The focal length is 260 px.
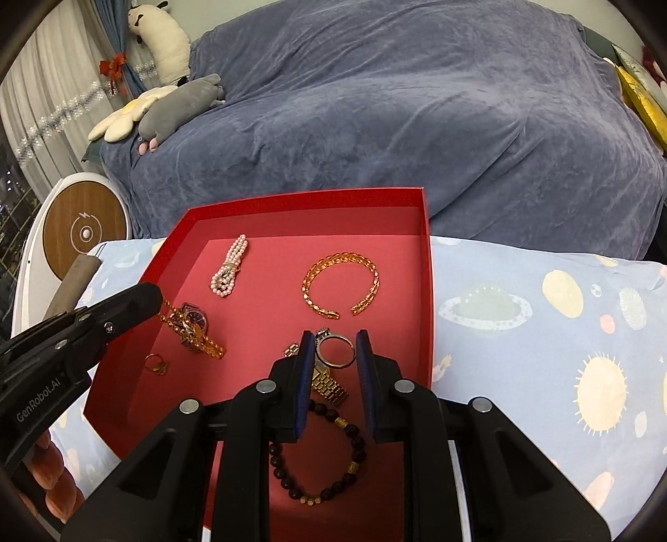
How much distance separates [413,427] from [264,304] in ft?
0.543

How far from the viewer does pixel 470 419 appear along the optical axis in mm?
61

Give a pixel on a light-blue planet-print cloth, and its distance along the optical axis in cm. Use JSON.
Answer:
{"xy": [542, 355], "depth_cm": 12.7}

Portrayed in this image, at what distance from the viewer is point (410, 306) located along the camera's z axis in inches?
6.85

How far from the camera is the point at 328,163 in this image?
1.949ft

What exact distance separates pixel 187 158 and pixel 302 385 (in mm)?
863

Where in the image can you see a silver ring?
(336, 352)

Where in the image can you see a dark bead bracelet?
(321, 455)

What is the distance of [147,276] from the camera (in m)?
0.196

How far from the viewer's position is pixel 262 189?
27.47 inches

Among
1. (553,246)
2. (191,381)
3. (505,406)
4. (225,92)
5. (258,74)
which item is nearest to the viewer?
(505,406)

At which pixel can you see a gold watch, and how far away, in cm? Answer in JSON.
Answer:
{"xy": [327, 386], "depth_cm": 14.1}

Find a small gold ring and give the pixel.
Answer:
(156, 363)

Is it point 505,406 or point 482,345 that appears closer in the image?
point 505,406

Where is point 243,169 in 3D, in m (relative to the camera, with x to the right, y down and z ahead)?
(-0.260, -0.293, 0.668)

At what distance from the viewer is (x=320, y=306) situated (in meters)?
0.191

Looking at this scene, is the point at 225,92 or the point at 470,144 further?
the point at 225,92

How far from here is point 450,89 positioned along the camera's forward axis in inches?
19.12

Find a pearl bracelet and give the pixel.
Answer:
[229, 271]

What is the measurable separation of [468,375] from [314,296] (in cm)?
12.6

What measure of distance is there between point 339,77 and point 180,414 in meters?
0.951

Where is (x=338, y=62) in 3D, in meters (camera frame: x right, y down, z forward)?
(0.016, -0.737, 0.688)

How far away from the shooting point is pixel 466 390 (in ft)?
0.425
